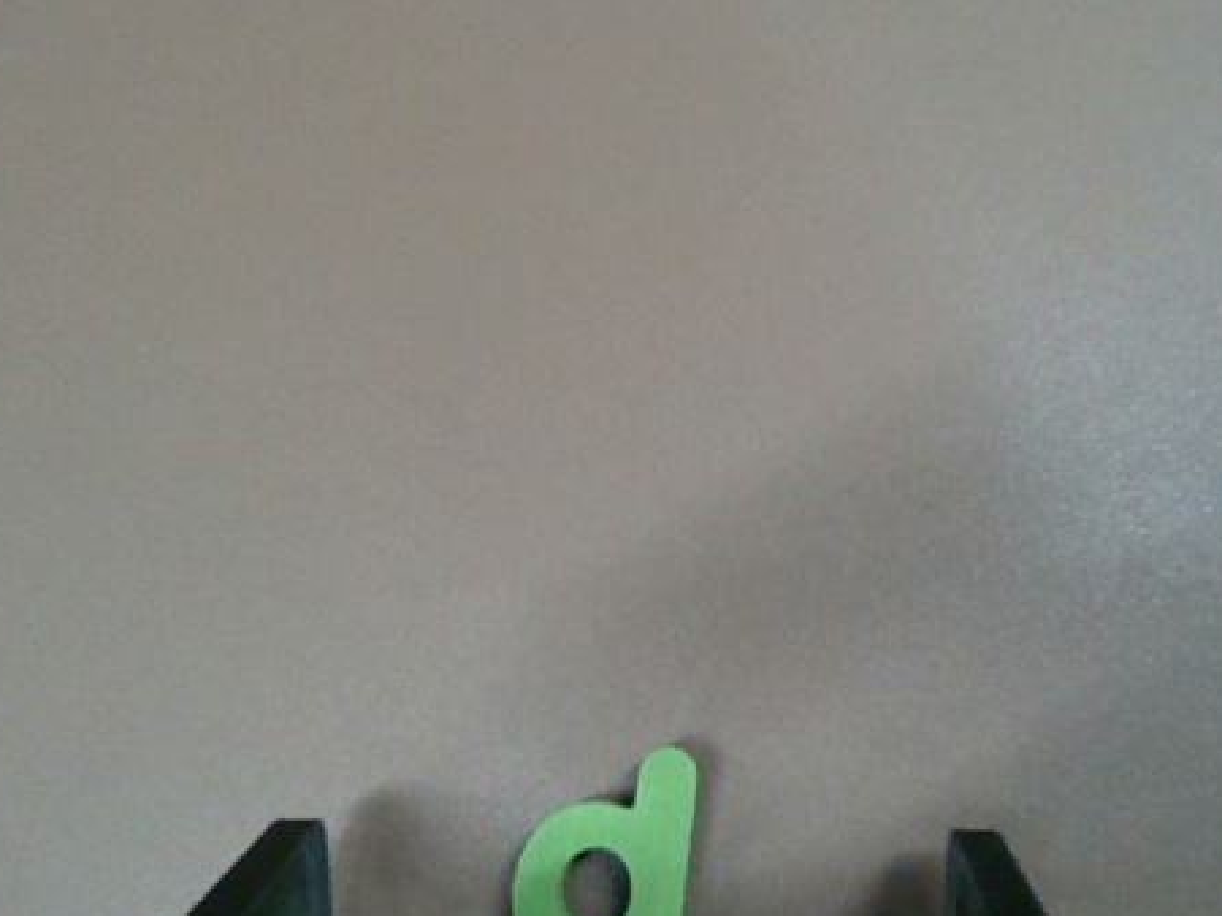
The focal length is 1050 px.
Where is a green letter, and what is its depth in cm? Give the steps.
Position in the image: (646, 836)
Edges: (525, 853), (686, 871)
Apparent size = √((686 − 525)² + (871 − 853)²) = 162 px
Physical size ≈ 2.4 cm
Distance = focal length × physical size / apparent size = 1050 × 2.4 / 162 = 15.6 cm
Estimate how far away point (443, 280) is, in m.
0.184
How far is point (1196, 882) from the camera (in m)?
0.152
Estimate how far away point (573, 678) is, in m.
0.164
